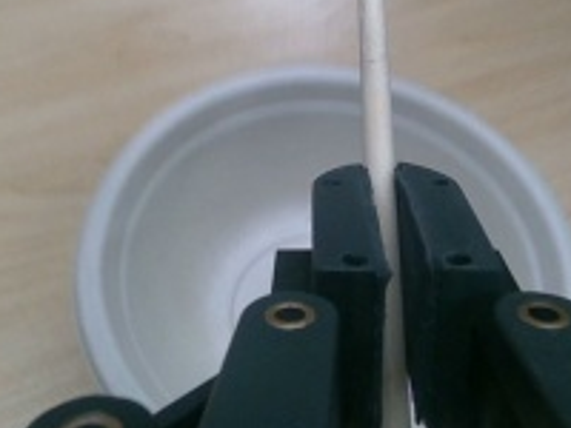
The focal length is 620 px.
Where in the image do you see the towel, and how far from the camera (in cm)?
I can't see the towel here.
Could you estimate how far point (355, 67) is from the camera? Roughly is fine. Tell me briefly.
Relative to the camera, point (355, 67) sits at a depth of 27 cm.
